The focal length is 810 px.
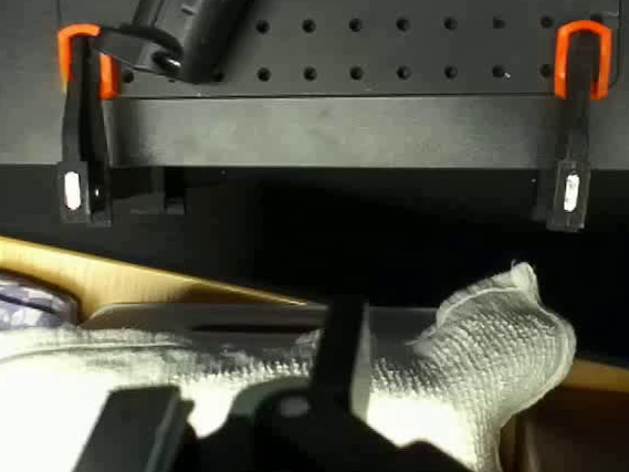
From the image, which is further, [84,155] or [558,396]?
[558,396]

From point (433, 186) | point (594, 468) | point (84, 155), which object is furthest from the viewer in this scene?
point (433, 186)

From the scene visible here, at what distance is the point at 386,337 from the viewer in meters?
0.486

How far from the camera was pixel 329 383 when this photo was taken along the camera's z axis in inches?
4.84

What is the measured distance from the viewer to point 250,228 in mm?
1382

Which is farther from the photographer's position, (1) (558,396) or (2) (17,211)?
(2) (17,211)

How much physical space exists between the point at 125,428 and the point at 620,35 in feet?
1.278

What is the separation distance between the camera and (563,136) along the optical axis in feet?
1.315

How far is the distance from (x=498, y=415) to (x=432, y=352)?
0.167ft

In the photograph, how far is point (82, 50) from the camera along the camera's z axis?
456 millimetres

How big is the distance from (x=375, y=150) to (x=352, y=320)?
0.322 m

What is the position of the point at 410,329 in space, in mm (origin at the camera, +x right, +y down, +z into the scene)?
(60, 58, 500)

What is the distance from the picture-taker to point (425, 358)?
1.413ft

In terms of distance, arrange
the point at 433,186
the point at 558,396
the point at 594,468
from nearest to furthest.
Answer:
1. the point at 594,468
2. the point at 558,396
3. the point at 433,186

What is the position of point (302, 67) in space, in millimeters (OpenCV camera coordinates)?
(-6, -93, 456)

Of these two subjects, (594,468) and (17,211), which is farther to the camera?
(17,211)

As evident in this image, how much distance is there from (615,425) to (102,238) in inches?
15.64

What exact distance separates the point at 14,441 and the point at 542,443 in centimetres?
27.4

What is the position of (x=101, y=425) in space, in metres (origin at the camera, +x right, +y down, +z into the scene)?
(-0.027, 0.025, 0.112)

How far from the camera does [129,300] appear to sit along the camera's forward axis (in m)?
0.612

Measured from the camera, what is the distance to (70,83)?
458 mm

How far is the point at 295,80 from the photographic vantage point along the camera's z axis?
458mm

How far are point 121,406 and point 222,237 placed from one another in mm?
1281
